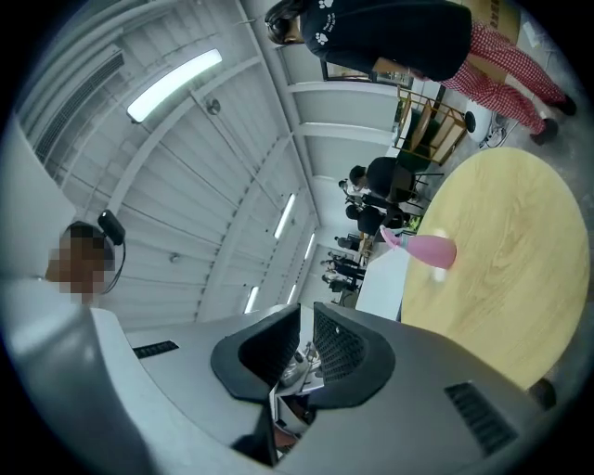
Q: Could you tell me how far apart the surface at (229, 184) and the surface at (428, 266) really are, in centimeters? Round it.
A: 231 cm
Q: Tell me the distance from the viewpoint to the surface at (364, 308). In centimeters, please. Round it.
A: 140 cm
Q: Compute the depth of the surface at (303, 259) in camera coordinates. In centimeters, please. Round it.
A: 407 cm
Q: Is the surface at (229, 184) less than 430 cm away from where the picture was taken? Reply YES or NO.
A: YES
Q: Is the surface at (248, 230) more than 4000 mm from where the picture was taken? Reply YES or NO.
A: NO
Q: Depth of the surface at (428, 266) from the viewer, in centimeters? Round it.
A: 35 cm
